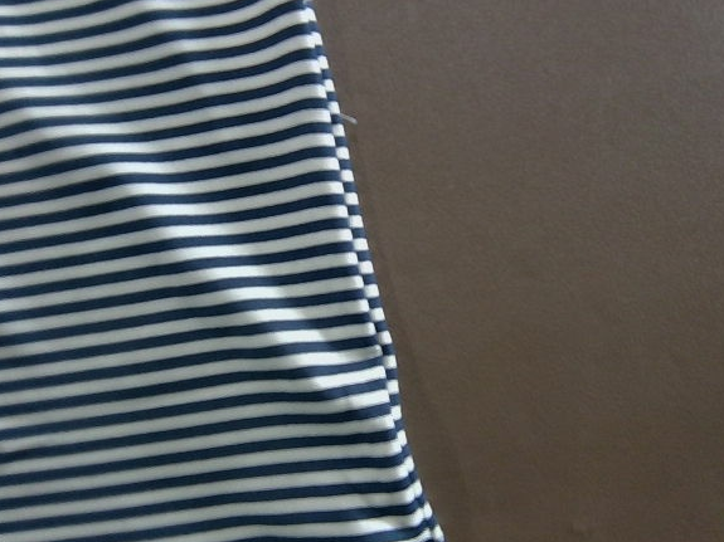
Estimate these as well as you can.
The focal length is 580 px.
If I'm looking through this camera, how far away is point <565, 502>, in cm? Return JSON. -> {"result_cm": 15.0}
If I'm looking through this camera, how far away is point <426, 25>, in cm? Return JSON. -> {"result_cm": 15.9}
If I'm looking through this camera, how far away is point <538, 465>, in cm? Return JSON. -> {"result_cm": 15.1}
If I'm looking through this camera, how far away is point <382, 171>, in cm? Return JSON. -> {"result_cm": 15.8}
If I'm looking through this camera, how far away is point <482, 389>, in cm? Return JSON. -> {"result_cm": 15.3}
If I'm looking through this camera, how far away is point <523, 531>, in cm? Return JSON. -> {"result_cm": 15.0}
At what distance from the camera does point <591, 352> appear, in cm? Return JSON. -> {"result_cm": 15.2}
